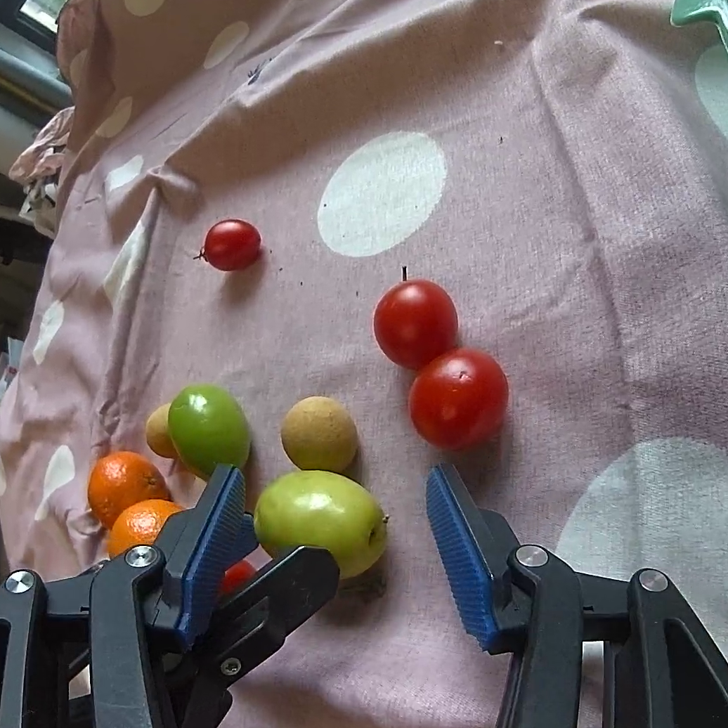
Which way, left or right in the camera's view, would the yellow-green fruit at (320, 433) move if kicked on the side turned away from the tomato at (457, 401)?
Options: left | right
right
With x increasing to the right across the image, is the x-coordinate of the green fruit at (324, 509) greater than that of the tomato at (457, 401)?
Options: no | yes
no
